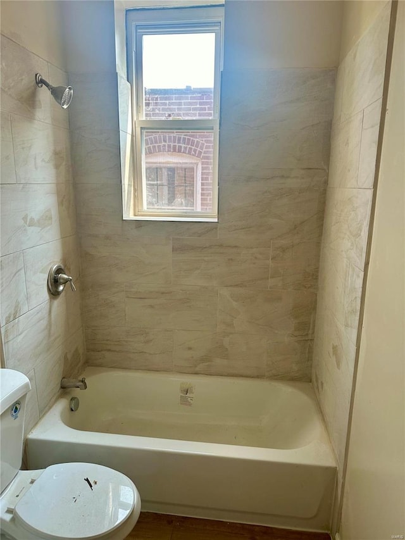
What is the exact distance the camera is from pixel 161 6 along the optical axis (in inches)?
77.3

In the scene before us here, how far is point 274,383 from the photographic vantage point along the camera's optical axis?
2.12 metres

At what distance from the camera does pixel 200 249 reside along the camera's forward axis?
6.63 feet

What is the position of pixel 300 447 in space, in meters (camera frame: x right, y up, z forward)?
(0.47, -0.86, 1.70)

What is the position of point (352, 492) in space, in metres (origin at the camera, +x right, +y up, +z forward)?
(0.56, -0.84, 1.32)

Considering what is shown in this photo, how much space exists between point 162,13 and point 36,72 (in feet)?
2.88

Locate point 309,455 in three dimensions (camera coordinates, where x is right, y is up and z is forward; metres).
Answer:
(0.47, -0.82, 1.55)

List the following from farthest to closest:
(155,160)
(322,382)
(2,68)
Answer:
(155,160) > (322,382) > (2,68)

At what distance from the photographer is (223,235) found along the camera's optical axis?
1.99 meters

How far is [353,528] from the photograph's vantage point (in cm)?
129

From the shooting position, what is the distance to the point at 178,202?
221cm

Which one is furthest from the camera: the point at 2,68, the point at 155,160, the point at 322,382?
the point at 155,160

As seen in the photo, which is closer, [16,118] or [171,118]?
[16,118]

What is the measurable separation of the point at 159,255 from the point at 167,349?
1.97 ft

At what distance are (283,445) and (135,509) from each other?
3.08 feet

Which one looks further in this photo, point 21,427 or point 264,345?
point 264,345

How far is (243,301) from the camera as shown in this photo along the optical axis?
206cm

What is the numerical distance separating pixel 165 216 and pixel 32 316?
98cm

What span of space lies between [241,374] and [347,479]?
0.88 metres

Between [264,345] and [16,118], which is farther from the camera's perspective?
[264,345]

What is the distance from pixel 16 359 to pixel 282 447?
141cm

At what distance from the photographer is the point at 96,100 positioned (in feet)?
6.24

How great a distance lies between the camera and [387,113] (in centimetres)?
111
